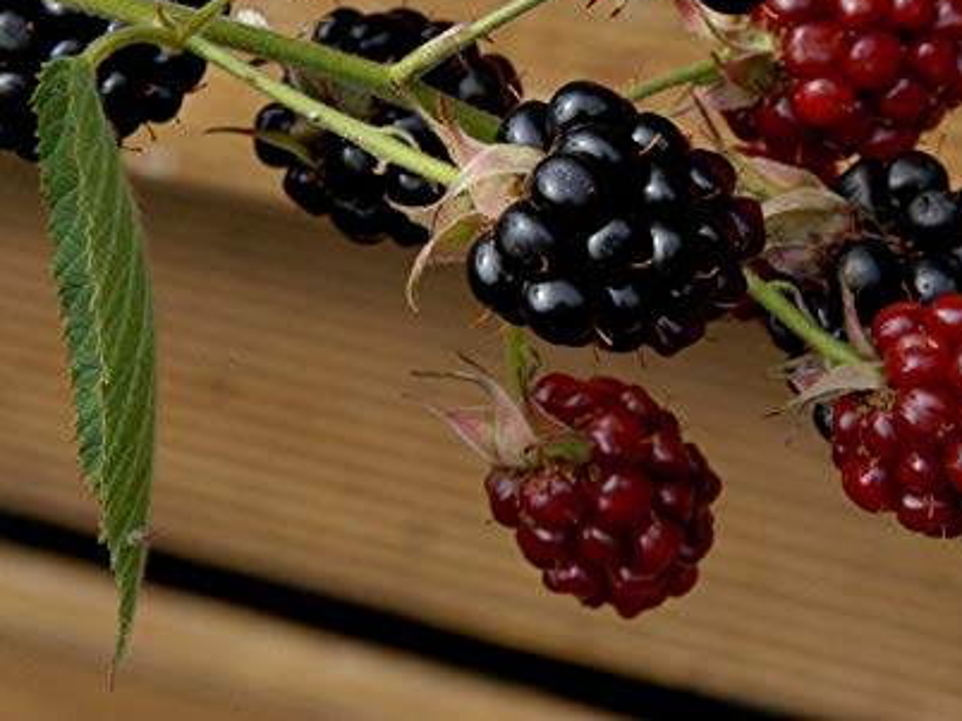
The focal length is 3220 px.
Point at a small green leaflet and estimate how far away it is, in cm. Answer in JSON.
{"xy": [101, 312], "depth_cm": 21.9}
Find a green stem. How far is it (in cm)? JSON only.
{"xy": [326, 116], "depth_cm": 23.7}
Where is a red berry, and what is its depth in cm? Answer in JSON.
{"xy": [867, 51], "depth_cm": 26.6}
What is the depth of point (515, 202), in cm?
22.9
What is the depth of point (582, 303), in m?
0.226
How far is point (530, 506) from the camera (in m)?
0.262
